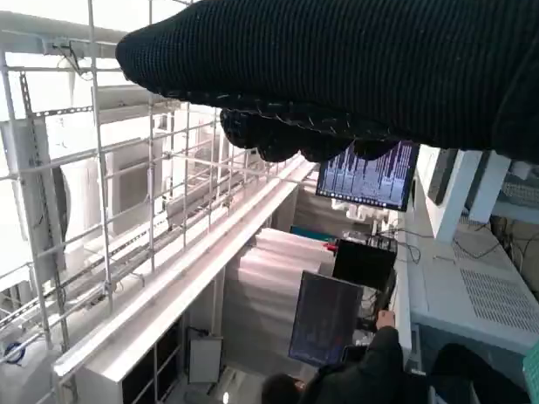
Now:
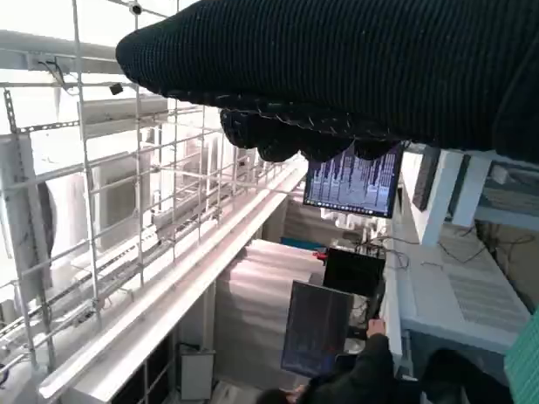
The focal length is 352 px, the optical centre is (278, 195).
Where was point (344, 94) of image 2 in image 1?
on the gripper
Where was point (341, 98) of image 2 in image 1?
on the gripper
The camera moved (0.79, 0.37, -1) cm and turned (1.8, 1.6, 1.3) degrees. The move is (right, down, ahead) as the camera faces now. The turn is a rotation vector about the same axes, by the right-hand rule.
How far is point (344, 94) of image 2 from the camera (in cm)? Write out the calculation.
Same point in image 1: it moves with the camera, so can't triangulate
Depth by eye ≈ 6.0 cm
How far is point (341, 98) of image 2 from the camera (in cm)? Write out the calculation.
Same point in image 1: it moves with the camera, so can't triangulate
Depth by eye ≈ 6.1 cm
